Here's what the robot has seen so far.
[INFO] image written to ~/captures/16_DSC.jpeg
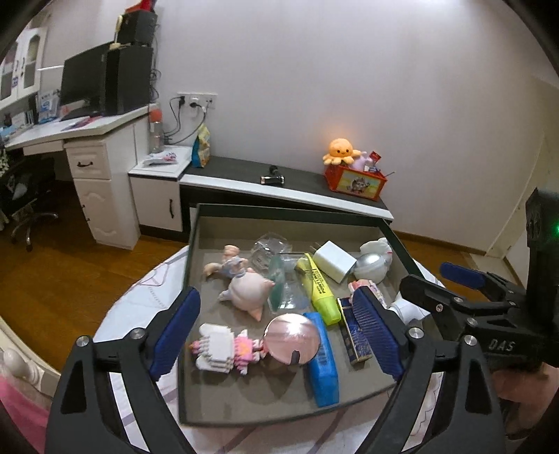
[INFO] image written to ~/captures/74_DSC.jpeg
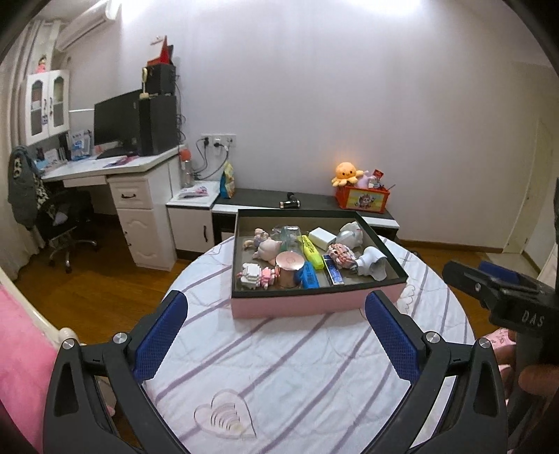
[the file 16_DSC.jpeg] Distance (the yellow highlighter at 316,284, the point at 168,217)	1069 millimeters.
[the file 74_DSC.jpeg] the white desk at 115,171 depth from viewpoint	927 millimeters.
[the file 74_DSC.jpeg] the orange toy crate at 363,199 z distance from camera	1304 millimeters.
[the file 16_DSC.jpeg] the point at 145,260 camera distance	1044 millimeters.
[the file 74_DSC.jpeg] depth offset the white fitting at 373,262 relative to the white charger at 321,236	-97 millimeters.
